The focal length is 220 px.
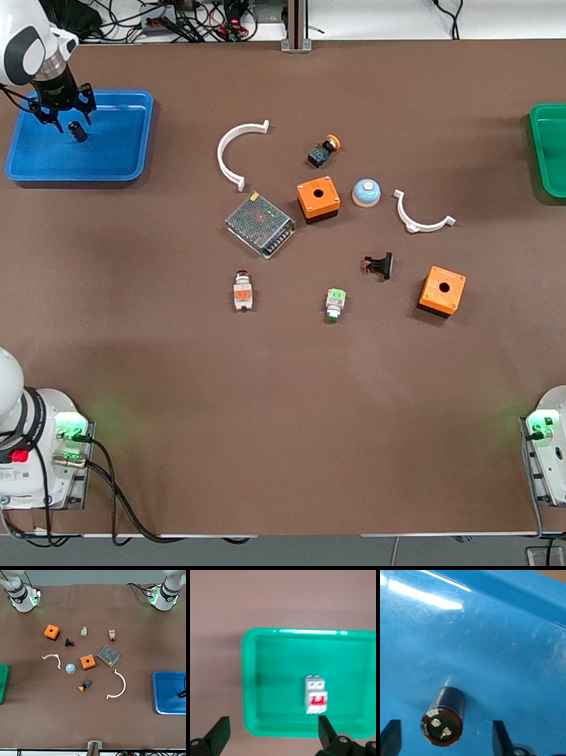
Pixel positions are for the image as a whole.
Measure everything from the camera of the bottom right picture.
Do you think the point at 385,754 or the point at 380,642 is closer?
the point at 385,754

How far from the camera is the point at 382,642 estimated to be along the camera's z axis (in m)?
0.189

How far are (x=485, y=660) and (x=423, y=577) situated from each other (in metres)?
0.088

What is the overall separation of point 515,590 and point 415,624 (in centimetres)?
8.7

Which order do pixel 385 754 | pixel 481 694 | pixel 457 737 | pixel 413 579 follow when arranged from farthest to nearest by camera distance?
1. pixel 481 694
2. pixel 413 579
3. pixel 457 737
4. pixel 385 754

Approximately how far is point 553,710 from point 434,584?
151 millimetres

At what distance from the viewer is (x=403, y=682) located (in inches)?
7.75

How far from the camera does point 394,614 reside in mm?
184

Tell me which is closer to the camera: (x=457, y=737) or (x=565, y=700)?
(x=457, y=737)

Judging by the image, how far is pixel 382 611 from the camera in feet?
0.601

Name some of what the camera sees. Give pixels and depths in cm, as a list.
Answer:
- capacitor (443, 715): 15.1 cm
- blue tray (531, 646): 18.8 cm

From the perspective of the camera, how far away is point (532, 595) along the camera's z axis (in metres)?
0.156

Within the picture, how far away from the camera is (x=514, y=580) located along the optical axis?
150mm

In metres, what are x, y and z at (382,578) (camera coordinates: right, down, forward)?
(-0.077, -0.072, 0.177)

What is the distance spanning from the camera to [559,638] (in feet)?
0.609

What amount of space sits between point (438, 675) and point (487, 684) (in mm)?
44

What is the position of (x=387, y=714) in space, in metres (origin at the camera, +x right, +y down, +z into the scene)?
(-0.082, 0.049, 0.204)

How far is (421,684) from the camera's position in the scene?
0.197m
